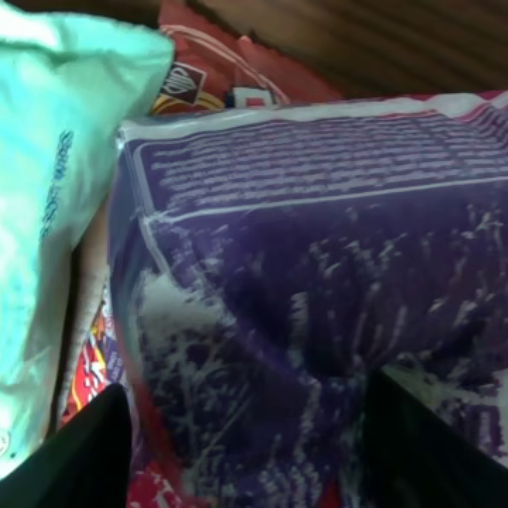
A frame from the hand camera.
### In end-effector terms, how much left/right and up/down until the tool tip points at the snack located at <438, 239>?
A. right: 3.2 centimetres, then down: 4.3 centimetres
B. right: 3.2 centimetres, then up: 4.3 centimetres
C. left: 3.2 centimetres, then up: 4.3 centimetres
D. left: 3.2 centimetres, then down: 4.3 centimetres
B

